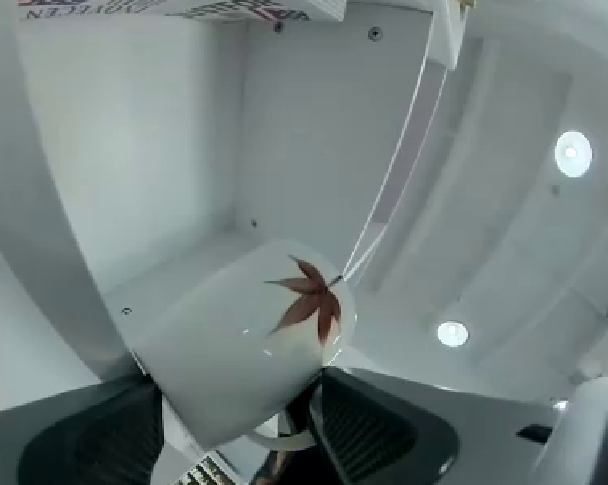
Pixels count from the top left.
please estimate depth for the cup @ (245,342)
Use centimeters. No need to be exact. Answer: 8 cm
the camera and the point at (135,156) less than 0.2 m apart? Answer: no
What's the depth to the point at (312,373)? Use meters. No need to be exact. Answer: 0.09 m
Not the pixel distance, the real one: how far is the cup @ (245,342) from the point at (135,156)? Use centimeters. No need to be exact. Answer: 29 cm
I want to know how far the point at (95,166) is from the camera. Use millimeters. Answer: 208 mm
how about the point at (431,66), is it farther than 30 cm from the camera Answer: yes
